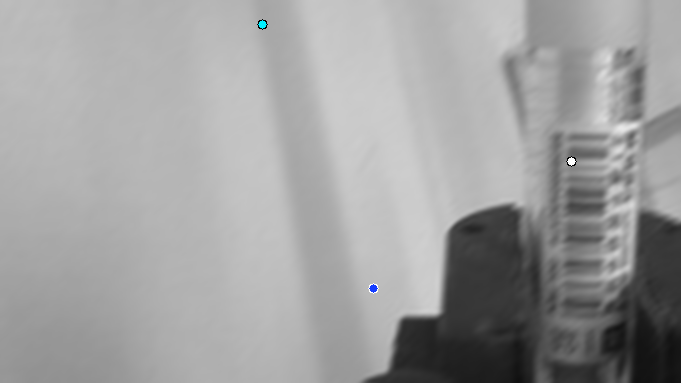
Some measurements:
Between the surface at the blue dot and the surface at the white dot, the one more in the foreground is the surface at the white dot.
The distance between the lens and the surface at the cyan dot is 18.7 centimeters.
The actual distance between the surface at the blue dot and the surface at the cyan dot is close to 6.4 centimeters.
